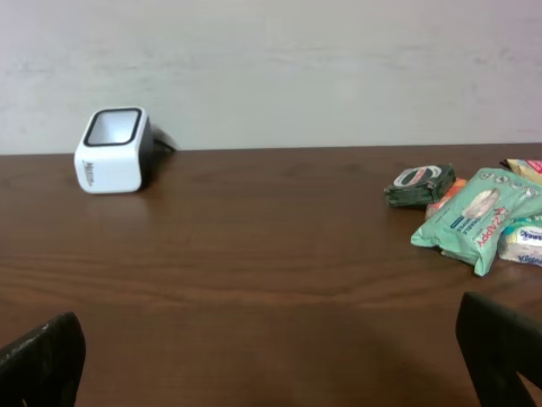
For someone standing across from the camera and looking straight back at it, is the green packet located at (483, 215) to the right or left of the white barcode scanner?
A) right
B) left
B)
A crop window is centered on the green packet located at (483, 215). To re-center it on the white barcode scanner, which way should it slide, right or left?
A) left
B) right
A)
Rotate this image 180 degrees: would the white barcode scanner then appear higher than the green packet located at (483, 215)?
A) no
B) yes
A)
